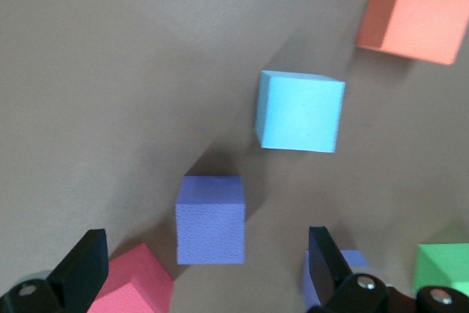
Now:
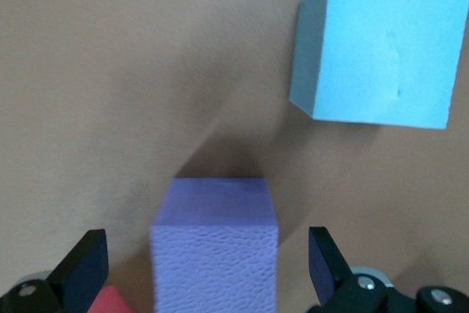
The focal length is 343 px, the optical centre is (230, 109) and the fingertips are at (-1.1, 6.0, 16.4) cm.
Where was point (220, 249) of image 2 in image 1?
[213, 216]
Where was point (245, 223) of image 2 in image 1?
[227, 202]
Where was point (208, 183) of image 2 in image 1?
[205, 179]
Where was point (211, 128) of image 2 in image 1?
[207, 146]
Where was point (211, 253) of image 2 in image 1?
[208, 218]
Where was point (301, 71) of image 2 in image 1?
[259, 116]
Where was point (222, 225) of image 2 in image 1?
[214, 204]
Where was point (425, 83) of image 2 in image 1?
[321, 129]
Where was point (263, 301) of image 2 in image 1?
[236, 244]
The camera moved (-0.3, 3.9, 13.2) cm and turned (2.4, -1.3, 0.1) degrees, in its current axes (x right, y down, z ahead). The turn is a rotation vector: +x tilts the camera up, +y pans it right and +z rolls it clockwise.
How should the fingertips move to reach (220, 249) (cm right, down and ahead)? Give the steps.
In image 1: (213, 216)
Lens distortion: small
Without the rotation = (213, 216) rotated by (-2.4, 1.3, -0.1) degrees = (221, 232)
Parallax in y = 232 - 249 = -17 px
Pixels from centre = 232 - 109 = 123 px
Depth = (focal length * move down - pixels from centre * move ahead) / parallax = (343 * 3.9 - 123 * 13.2) / (-17) = (1337.7 - 1623.6) / (-17) = -285.9 / (-17) = 16.8 cm
Right of the camera = (x - centre x) * depth / focal length = (220 - 230) * 16.8 / 343 = -0.5 cm
Down from the camera = (y - centre y) * depth / focal length = (249 - 109) * 16.8 / 343 = 6.9 cm
From the fingertips = (right, down, depth) - fingertips = (-0.5, 6.9, 16.8) - (-1.1, 6.0, 16.4) = (0.6, 0.9, 0.4) cm
Between the fingers? yes
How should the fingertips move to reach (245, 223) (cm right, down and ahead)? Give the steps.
In image 1: (227, 202)
Lens distortion: small, but the point shifts too little to triangulate reliably
Estimated depth ~ 16.3 cm
Right of the camera = (x - centre x) * depth / focal length = (245 - 230) * 16.3 / 343 = 0.7 cm
Down from the camera = (y - centre y) * depth / focal length = (223 - 109) * 16.3 / 343 = 5.4 cm
From the fingertips = (right, down, depth) - fingertips = (0.7, 5.4, 16.3) - (-1.1, 6.0, 16.4) = (1.8, -0.6, -0.1) cm
Between the fingers? yes
